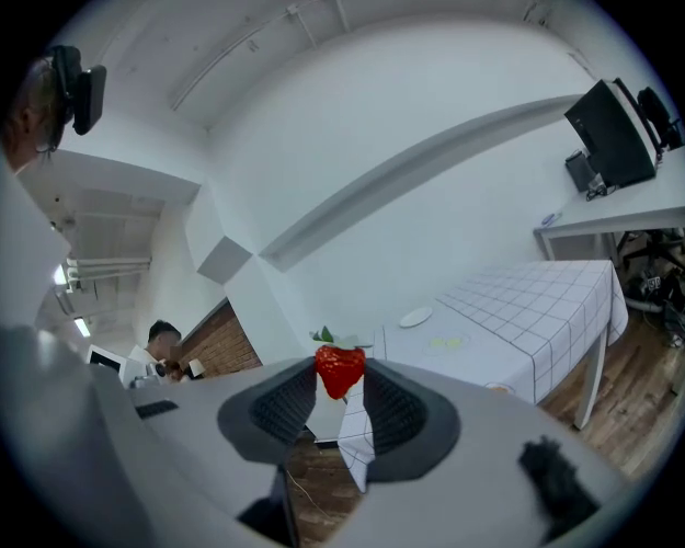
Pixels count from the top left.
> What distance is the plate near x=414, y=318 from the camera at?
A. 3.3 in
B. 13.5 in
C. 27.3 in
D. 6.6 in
C
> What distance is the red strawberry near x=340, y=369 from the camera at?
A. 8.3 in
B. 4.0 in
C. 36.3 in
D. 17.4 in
B
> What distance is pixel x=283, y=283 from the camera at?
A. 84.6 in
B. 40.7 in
B
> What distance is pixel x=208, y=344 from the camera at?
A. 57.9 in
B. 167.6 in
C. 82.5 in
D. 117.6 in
A
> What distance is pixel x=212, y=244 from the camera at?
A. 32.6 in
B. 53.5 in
A
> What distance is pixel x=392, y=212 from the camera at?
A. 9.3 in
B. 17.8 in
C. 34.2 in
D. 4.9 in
C
